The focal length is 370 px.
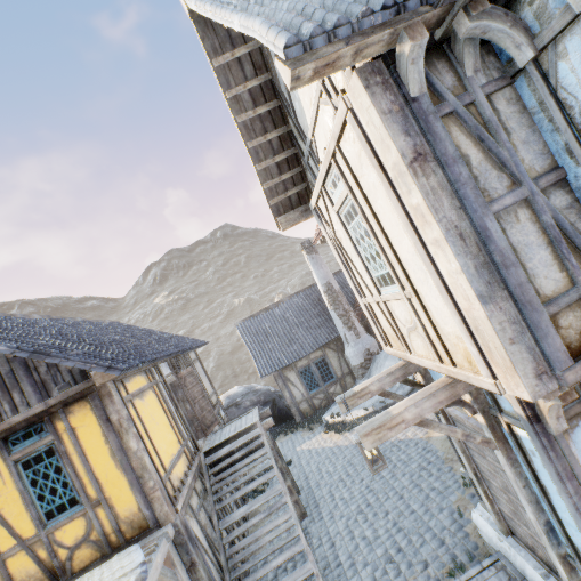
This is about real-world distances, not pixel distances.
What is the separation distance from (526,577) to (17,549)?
26.6 feet

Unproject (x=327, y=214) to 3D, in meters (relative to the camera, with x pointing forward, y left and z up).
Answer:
(5.78, -0.60, 1.23)

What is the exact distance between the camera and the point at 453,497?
27.1 ft

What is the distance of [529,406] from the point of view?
3298 mm

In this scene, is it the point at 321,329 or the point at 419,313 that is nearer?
the point at 419,313

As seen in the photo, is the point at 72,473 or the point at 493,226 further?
the point at 72,473

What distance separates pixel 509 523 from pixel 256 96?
7517mm

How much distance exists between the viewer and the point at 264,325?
795 inches

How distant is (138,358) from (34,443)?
215 centimetres

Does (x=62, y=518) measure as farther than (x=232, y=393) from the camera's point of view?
No

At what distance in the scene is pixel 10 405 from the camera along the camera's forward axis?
6.80 metres

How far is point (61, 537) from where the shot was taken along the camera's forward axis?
272 inches

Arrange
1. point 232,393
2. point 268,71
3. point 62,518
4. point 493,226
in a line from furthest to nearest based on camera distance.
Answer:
point 232,393
point 62,518
point 268,71
point 493,226

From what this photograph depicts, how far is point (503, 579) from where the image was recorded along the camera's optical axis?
5.12m

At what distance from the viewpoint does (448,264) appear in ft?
9.74

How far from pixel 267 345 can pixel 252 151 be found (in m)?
14.1

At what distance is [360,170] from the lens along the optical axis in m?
3.76

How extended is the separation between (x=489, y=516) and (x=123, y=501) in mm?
6388

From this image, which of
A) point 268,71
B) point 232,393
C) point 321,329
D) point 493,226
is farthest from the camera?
point 232,393

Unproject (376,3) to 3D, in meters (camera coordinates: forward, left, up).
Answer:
(2.41, -0.59, 1.98)

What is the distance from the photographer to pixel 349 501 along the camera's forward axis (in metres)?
10.2

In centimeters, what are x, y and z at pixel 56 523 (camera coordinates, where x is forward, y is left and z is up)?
(691, 410, -409)

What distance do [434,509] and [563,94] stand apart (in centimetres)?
861
